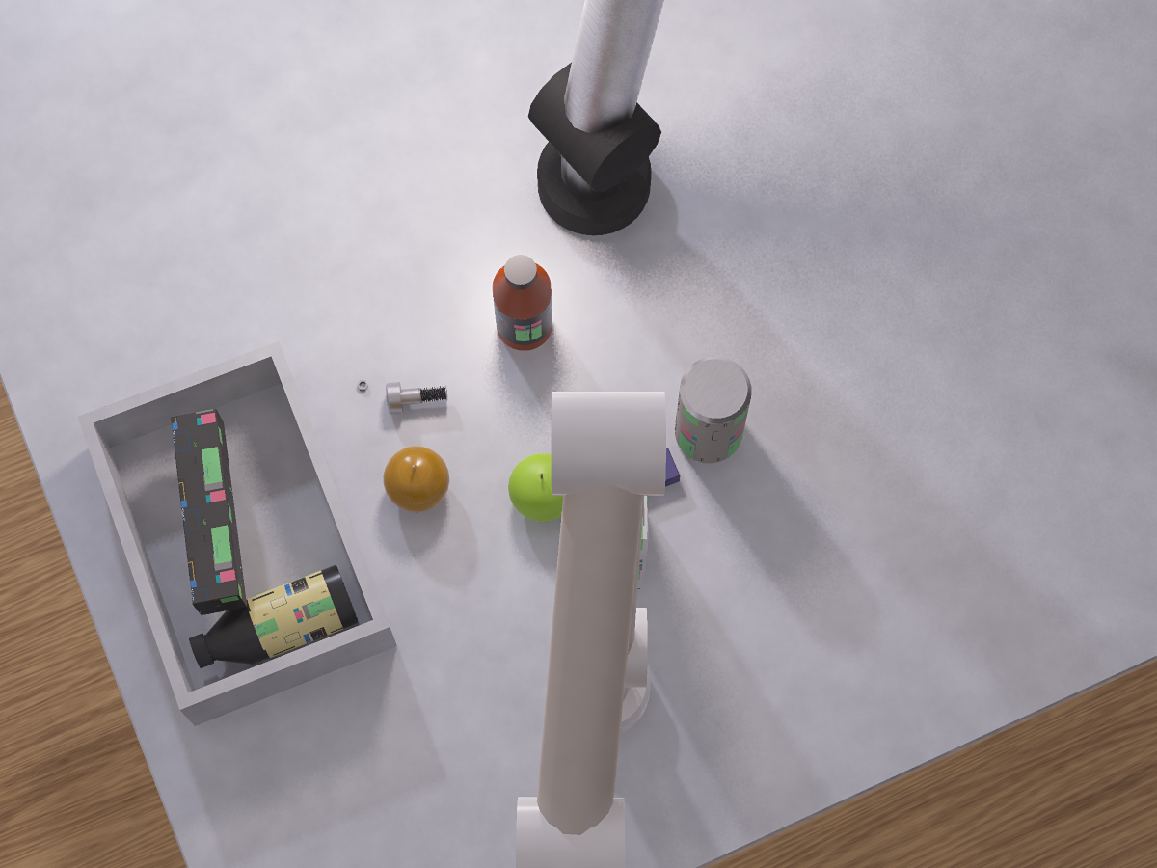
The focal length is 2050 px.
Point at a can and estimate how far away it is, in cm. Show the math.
Position in the image: (712, 409)
Opposite edges: (678, 405), (746, 414)
Span in pixels = sqrt((746 - 678)**2 + (414 - 405)**2) = 69 px
Real span ~ 6.2 cm
Distance from the camera = focal length * real span / span in pixels = 2050 * 6.2 / 69 = 184.2 cm
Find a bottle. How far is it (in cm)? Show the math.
Position in the image: (278, 620)
Opposite edges: (194, 653), (347, 593)
Span in pixels = sqrt((347 - 194)**2 + (653 - 593)**2) = 164 px
Real span ~ 14.9 cm
Distance from the camera = focal length * real span / span in pixels = 2050 * 14.9 / 164 = 186.2 cm
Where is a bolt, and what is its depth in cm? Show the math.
Position in the image: (411, 395)
Opposite edges: (387, 397), (447, 397)
Span in pixels = 447 - 387 = 60 px
Real span ~ 5.9 cm
Distance from the camera = focal length * real span / span in pixels = 2050 * 5.9 / 60 = 201.6 cm
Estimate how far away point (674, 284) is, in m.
2.046
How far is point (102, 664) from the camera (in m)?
2.746
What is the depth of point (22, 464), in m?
2.839
